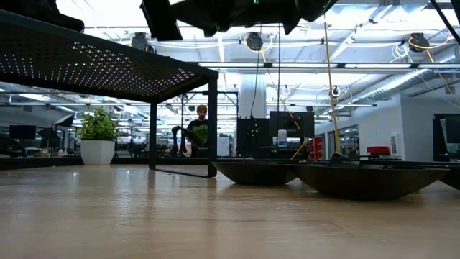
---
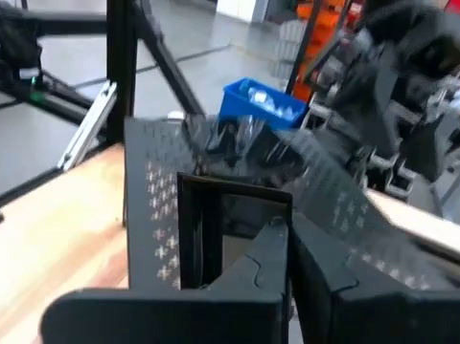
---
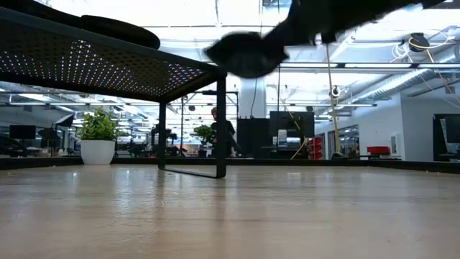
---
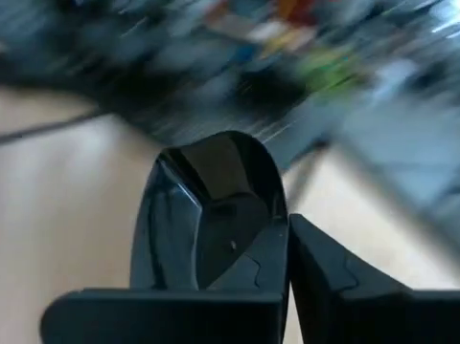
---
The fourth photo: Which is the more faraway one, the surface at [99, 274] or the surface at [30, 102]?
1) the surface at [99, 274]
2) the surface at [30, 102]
2) the surface at [30, 102]
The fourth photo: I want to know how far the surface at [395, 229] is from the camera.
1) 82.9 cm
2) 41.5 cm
2) 41.5 cm
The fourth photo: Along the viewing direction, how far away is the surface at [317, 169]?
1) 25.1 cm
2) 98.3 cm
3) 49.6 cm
3) 49.6 cm
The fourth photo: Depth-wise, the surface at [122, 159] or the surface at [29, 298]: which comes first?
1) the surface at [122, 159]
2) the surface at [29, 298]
2) the surface at [29, 298]
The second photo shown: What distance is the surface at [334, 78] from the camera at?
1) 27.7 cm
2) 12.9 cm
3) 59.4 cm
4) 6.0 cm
1) 27.7 cm
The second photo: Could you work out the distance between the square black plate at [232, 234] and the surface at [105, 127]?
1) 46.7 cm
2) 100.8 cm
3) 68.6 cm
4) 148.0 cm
1) 46.7 cm
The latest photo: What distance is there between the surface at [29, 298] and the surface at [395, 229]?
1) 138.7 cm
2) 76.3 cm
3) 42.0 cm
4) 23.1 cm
3) 42.0 cm
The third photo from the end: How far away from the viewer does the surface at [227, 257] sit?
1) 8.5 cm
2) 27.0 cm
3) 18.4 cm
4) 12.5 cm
4) 12.5 cm
